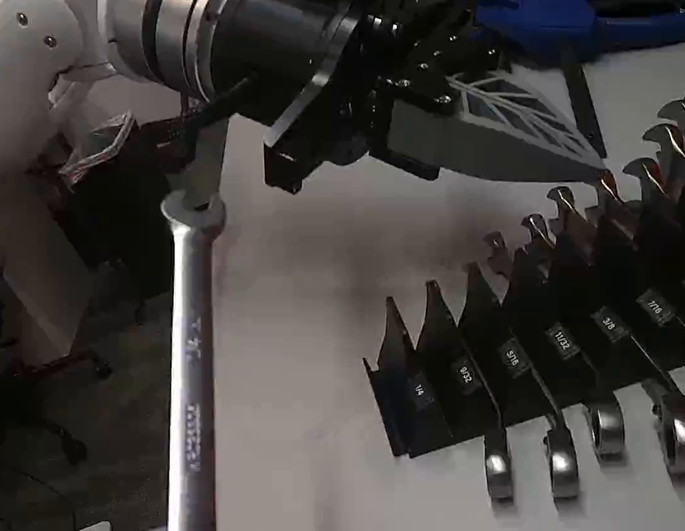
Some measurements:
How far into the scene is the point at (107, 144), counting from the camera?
It's roughly 212.6 cm from the lens.
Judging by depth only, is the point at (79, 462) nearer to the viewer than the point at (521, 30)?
nope
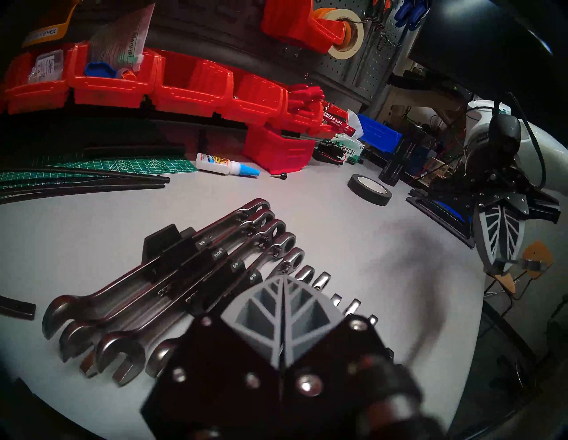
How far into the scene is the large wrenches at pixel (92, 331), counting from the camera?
It's roughly 10.0 cm from the lens.
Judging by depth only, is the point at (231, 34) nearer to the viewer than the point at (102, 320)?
nope
